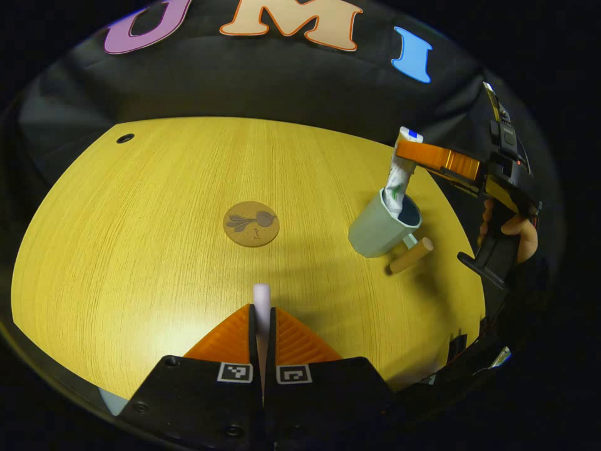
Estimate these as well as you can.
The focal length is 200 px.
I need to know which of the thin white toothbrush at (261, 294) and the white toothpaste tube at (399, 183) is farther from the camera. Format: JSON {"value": "white toothpaste tube"}
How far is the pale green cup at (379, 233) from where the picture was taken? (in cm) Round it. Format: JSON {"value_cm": 28}
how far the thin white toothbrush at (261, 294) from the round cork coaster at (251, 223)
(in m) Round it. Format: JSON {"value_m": 0.18}
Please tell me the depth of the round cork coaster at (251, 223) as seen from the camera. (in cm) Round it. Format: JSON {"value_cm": 31}
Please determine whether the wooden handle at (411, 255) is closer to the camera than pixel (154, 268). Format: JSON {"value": false}
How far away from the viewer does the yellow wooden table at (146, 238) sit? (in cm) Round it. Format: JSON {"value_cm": 23}
